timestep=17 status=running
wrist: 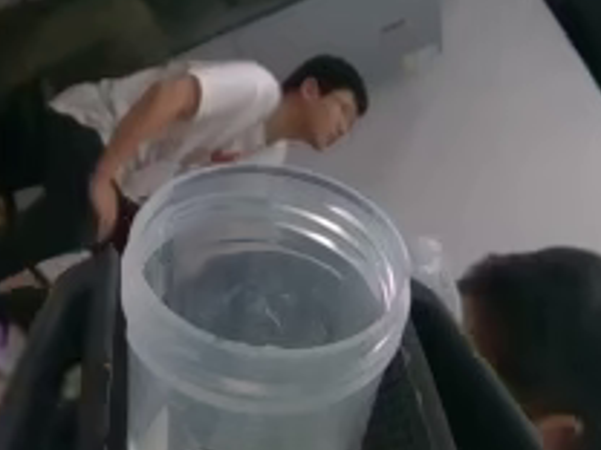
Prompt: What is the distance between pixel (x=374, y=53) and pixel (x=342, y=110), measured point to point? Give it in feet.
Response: Roughly 4.3 feet.

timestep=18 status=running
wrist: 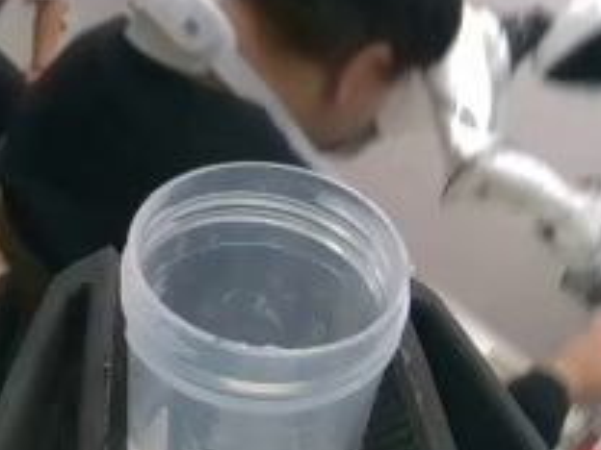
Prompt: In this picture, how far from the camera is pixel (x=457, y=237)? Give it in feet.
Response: Roughly 10.0 feet.

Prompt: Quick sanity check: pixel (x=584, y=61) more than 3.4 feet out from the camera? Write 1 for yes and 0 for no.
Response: 1

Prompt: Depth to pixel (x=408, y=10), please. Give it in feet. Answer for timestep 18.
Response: Roughly 2.9 feet.

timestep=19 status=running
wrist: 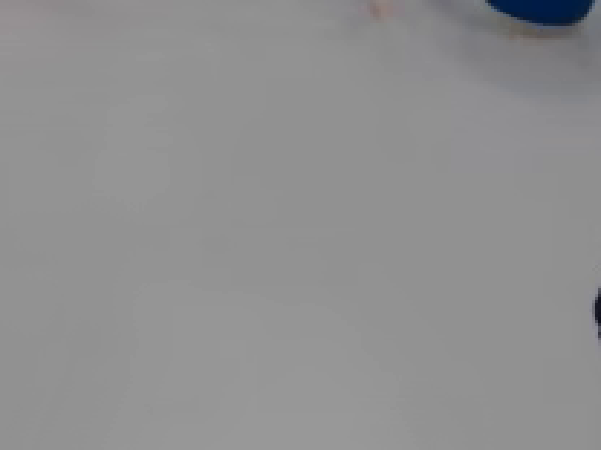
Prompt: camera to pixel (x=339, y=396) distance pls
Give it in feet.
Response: Roughly 1.0 feet.

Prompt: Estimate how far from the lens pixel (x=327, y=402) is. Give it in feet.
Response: Roughly 1.0 feet.

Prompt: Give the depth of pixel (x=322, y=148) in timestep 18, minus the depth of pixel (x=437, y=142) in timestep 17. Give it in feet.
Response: -8.8 feet.

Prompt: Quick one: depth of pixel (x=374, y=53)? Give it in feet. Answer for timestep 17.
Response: Roughly 12.3 feet.

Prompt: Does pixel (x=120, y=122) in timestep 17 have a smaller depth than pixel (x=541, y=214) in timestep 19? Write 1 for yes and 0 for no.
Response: 0

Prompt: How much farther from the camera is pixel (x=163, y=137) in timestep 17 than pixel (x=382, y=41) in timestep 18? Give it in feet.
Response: 4.9 feet.

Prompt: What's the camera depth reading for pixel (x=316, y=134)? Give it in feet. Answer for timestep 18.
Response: Roughly 3.0 feet.

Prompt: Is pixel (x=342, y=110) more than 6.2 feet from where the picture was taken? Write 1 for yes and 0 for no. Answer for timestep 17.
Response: 1

